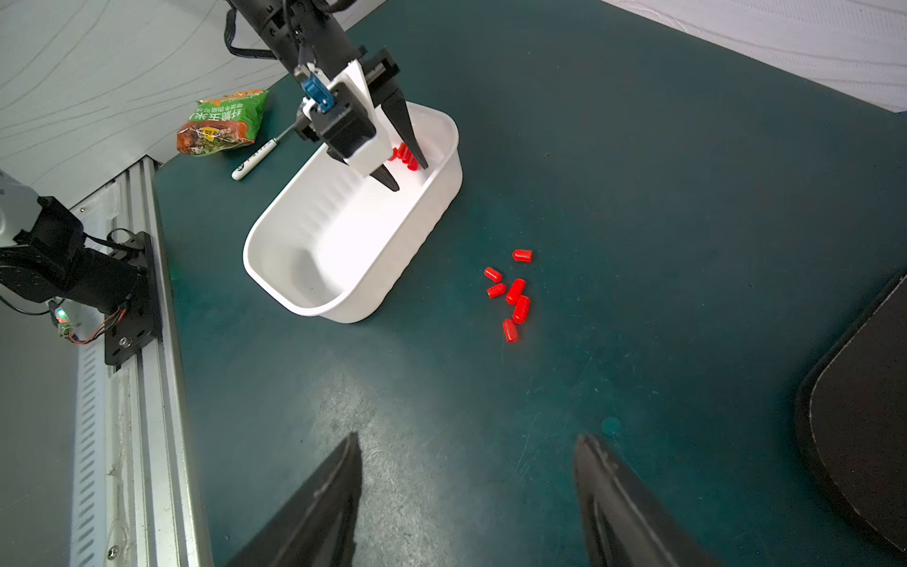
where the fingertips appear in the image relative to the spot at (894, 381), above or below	below
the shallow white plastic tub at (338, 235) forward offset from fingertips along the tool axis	32.9 cm
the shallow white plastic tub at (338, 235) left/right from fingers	left by 16.1 cm
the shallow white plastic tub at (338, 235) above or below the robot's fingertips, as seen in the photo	above
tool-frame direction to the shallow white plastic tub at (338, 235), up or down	down
